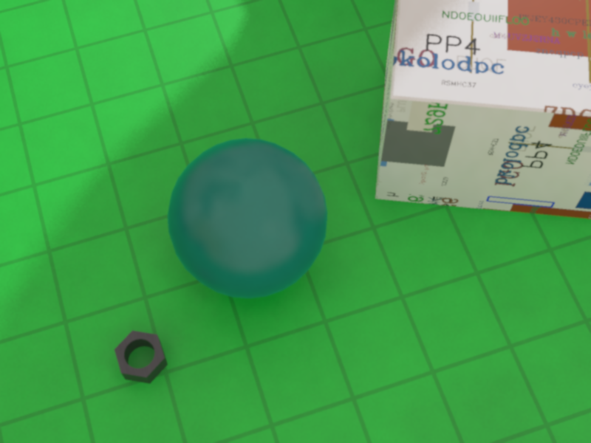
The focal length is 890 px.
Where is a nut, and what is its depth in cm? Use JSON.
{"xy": [134, 343], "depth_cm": 32.3}
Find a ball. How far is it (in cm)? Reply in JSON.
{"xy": [247, 218], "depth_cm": 29.1}
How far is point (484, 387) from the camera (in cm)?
32.0
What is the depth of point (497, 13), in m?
0.304
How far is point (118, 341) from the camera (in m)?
0.329
